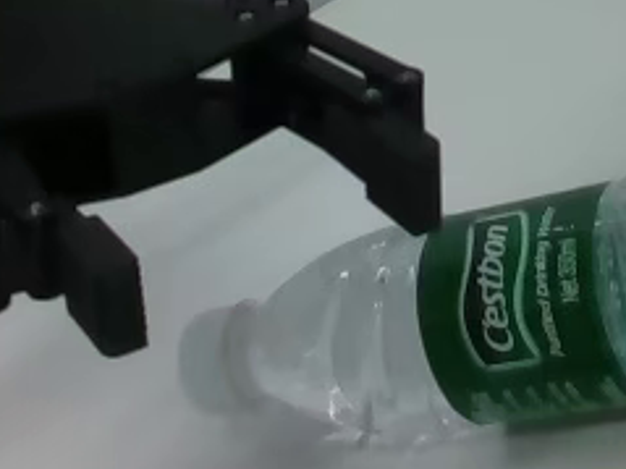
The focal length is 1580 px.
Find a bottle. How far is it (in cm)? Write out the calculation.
Pixel: (614, 297)
Endpoints: (460, 216), (488, 421)
Size in the image = √((488 - 460)² + (421 - 216)²) = 207 px
Actual size ≈ 5.6 cm
Depth = focal length · actual size / size in the image = 1580 · 5.6 / 207 = 42.7 cm
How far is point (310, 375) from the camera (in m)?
0.472
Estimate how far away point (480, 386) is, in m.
0.423
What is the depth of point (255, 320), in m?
0.487
